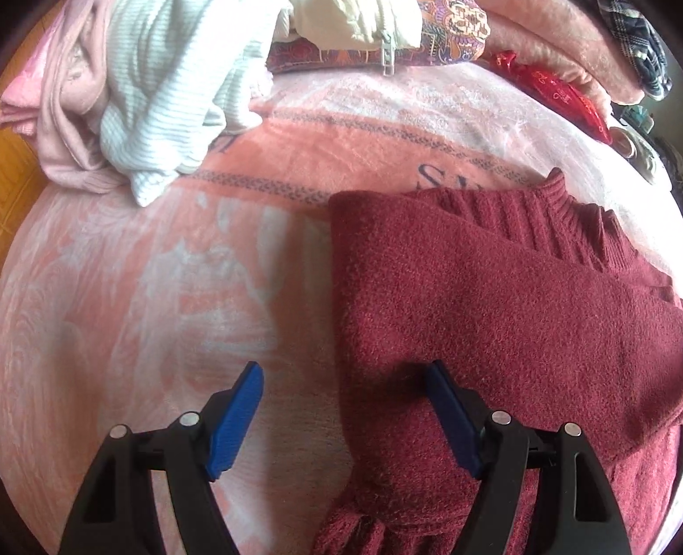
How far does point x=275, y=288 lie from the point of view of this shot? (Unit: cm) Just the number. 15.7
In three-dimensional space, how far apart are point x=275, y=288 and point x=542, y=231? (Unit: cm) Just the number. 19.8
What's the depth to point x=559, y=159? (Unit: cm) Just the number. 24.0
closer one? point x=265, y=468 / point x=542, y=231 point x=265, y=468
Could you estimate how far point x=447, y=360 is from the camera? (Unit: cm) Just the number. 11.3
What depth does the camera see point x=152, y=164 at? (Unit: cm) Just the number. 17.1
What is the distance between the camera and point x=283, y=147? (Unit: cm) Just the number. 21.9
